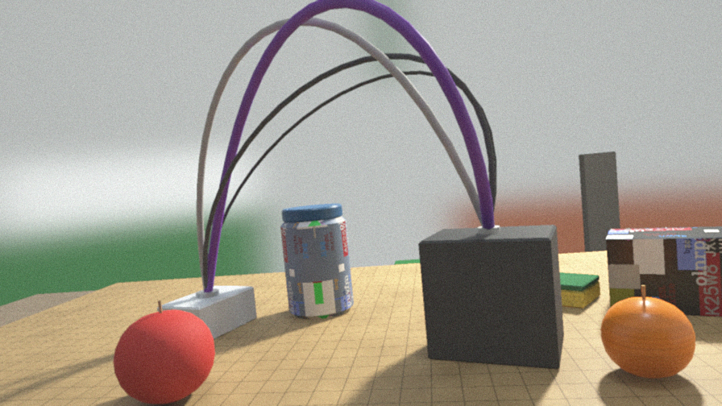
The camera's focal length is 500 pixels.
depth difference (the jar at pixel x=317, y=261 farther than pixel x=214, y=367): 11.4 cm.
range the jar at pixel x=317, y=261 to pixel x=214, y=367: 16.4 cm.
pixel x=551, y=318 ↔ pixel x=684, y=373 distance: 9.6 cm.
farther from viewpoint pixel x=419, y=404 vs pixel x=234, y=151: Pixel x=234, y=151.
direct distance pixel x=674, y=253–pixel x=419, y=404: 30.5 cm.
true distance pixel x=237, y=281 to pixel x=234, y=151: 39.3 cm.
